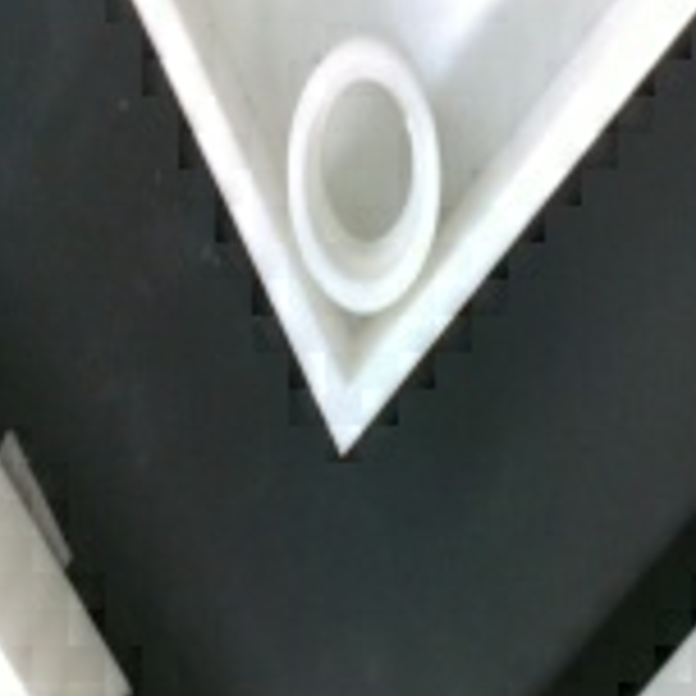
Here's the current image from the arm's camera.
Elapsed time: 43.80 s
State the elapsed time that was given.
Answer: The elapsed time given is 43.80 s.
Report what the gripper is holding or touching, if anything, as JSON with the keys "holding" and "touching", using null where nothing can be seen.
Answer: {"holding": null, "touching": null}
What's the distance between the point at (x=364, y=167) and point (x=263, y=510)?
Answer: Approximately 5.9 cm.
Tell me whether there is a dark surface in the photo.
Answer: Yes, there is a dark surface in the photo.
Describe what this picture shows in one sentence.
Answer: A white, ring-shaped piece sits inside the pointed corner of a white-walled container or frame, set against a dark surface, with pale objects partly visible at the lower corners.
